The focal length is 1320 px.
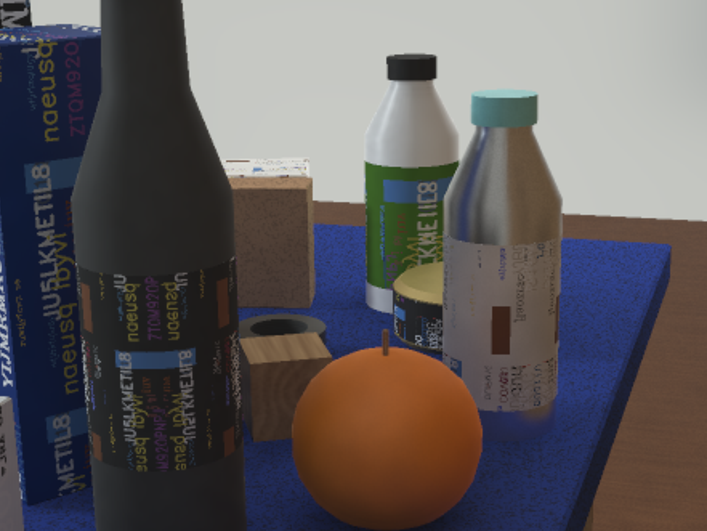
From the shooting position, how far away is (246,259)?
2.678 feet

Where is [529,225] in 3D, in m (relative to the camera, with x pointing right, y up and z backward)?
(0.078, 0.018, -0.587)

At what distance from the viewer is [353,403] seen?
49.6 centimetres

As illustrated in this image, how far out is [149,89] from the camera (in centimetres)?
46.3

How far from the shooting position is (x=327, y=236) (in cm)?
100.6

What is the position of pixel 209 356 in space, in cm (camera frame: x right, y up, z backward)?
(-5.3, -3.4, -48.2)

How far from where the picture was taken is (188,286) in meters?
0.471

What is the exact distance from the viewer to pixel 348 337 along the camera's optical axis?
0.765m

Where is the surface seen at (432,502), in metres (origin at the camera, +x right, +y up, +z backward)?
(0.030, -0.090, -0.499)

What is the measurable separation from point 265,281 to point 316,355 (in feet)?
0.689

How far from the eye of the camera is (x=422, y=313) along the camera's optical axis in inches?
28.66

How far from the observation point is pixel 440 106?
79.2 cm

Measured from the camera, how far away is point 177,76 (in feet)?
1.536
